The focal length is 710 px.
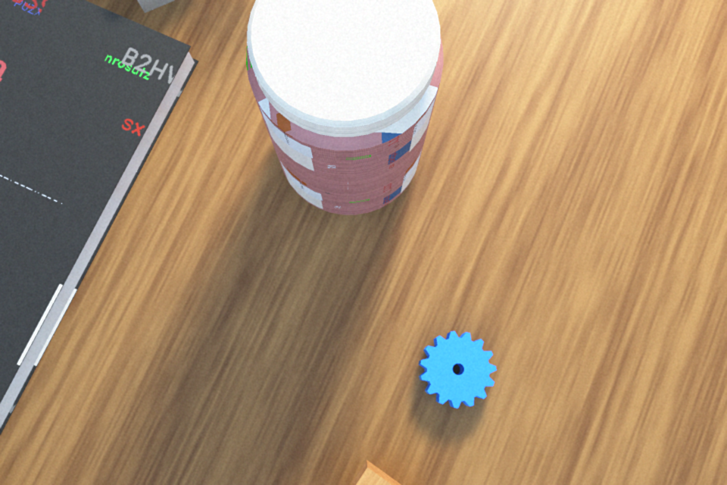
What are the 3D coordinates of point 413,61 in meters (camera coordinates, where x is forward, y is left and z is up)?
(0.271, -0.019, 0.069)

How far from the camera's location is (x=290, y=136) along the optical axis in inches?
11.34

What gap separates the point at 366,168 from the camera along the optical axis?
31.3 centimetres

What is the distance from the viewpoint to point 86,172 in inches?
15.27

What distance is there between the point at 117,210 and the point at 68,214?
2.8 cm

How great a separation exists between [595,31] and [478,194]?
0.124 meters

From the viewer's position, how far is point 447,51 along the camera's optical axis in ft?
1.388

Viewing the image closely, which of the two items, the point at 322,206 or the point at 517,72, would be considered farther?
the point at 517,72

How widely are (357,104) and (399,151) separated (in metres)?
0.047

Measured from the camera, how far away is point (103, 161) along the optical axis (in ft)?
1.277

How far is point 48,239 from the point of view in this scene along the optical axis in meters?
0.381

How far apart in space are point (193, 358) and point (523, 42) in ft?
0.867

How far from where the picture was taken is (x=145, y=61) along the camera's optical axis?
40.0 centimetres

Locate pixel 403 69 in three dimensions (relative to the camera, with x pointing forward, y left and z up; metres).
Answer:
(0.270, -0.015, 0.065)

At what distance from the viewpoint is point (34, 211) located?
0.384 metres

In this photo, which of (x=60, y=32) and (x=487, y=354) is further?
(x=60, y=32)
